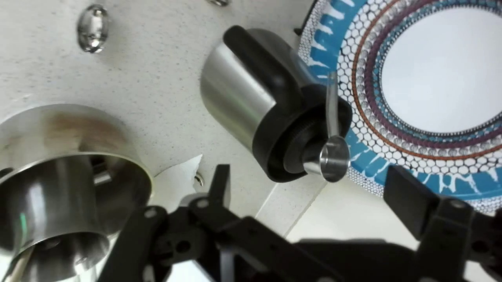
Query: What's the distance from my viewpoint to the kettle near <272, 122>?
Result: In camera coordinates, the kettle near <272, 122> has a depth of 0.312 m.
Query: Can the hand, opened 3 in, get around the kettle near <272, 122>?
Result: No
